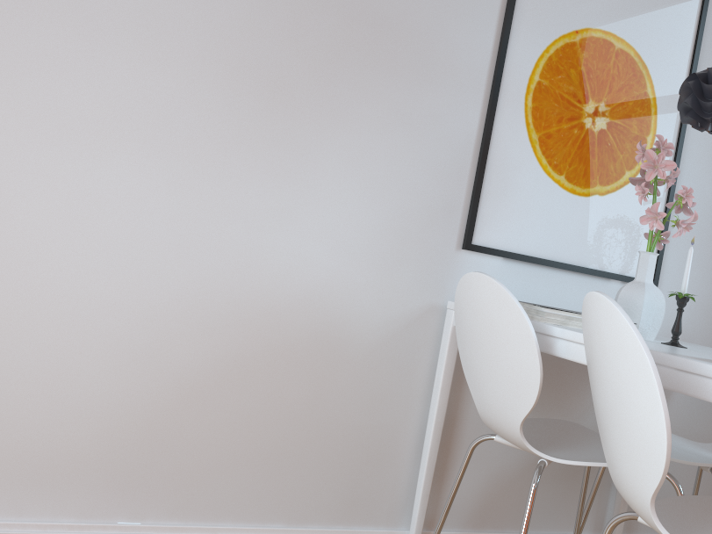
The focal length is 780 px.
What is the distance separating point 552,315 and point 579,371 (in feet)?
2.29

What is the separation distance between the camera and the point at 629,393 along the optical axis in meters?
1.39

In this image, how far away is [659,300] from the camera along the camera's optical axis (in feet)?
7.01

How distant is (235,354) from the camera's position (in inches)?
83.9

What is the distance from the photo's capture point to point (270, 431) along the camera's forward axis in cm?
219

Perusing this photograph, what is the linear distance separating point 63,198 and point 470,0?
1.31 metres

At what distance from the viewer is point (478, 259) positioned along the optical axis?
7.94 ft

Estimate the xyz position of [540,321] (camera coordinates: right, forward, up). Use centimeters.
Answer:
(47, 200, -14)

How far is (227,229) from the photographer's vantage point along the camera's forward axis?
2090 millimetres

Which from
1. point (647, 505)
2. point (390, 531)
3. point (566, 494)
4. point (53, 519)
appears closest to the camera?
point (647, 505)

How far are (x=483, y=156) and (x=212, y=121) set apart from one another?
0.84 meters

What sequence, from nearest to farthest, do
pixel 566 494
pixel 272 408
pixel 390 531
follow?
1. pixel 272 408
2. pixel 390 531
3. pixel 566 494

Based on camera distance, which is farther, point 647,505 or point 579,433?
point 579,433

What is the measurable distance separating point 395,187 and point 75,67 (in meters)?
0.93

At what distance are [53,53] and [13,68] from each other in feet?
0.32

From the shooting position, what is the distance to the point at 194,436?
6.90 feet

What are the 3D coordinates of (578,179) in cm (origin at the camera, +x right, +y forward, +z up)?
(73, 254, 29)

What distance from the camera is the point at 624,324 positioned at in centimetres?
137

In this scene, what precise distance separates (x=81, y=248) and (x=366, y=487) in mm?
1072

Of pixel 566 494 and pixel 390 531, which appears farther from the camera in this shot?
pixel 566 494

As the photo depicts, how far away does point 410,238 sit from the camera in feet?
7.60

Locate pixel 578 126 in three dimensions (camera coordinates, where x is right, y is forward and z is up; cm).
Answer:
(72, 252, 46)

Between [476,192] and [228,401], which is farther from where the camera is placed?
[476,192]
